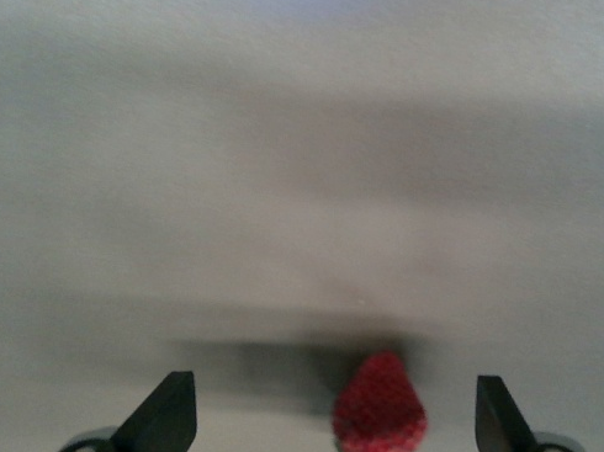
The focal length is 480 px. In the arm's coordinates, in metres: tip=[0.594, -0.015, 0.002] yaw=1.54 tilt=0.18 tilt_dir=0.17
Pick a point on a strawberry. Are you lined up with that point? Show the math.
Strawberry: pixel (377, 411)
Where the gripper would land: (340, 383)
Gap right in the picture ≈ 0.012 m
Gap up in the picture ≈ 0.001 m
Picture right, in the arm's axes = (cos(yaw), sin(yaw)) = (cos(1.54), sin(1.54)) = (0.031, 1.000)
Picture up, in the arm's axes = (-sin(yaw), cos(yaw)) = (-1.000, 0.031)
Move = gap right * picture right + gap up * picture up = 0.012 * (0.031, 1.000) + 0.001 * (-1.000, 0.031) = (-0.001, 0.012) m
Target = tip + move = (0.594, -0.015) + (-0.001, 0.012) = (0.593, -0.003) m
Length of the move = sqrt((-0.001)^2 + 0.012^2) = 0.012 m
Lined up (within 0.02 m)? 0.012 < 0.02, so yes
